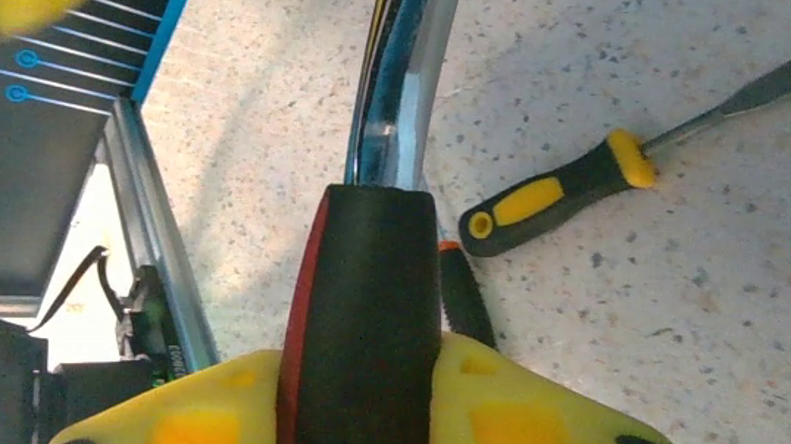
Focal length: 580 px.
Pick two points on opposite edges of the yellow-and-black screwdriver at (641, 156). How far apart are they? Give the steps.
True size ≈ 1.4 cm
Opposite edges: (631, 134), (653, 183)
Apparent size = √((653 - 631)² + (183 - 134)²) = 54 px
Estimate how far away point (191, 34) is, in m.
0.435
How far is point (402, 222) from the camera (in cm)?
8.4
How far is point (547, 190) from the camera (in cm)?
16.4
